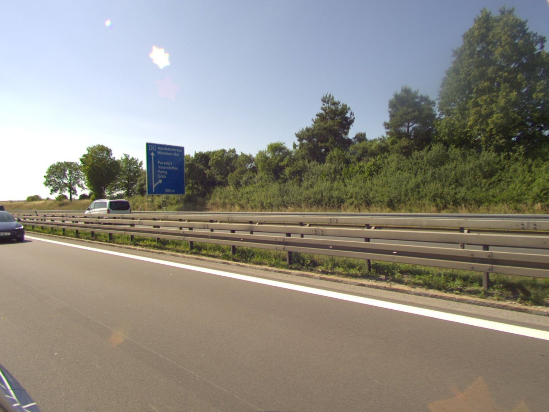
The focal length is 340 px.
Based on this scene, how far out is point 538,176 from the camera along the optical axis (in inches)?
798

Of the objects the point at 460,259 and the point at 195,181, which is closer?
the point at 460,259

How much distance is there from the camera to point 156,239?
12.5 metres

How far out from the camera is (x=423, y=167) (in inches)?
974

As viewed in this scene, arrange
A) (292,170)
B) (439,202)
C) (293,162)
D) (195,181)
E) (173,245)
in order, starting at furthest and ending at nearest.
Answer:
(195,181) → (293,162) → (292,170) → (439,202) → (173,245)

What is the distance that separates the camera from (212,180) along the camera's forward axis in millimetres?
41872

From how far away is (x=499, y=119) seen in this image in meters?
21.7

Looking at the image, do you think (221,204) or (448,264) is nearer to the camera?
(448,264)

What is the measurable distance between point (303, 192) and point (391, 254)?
23.8 meters

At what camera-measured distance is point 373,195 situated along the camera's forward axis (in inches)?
1000

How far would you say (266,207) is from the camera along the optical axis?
32.7m

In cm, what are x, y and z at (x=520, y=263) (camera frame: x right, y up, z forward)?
(346, -78, 485)

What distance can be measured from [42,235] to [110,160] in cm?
4251

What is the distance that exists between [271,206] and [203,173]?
603 inches

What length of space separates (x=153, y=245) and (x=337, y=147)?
23.1 meters

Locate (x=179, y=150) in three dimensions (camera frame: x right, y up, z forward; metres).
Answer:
(-11.99, 6.79, 43.42)

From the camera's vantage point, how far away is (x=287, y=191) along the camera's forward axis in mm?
32181

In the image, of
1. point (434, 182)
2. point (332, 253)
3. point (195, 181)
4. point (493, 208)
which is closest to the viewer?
point (332, 253)

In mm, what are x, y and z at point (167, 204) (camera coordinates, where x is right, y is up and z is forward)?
(-13908, 223, 44635)

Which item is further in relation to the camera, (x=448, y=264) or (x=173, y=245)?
(x=173, y=245)

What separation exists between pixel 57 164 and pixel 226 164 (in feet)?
173

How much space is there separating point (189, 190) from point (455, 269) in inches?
1630

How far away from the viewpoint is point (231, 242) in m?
8.84
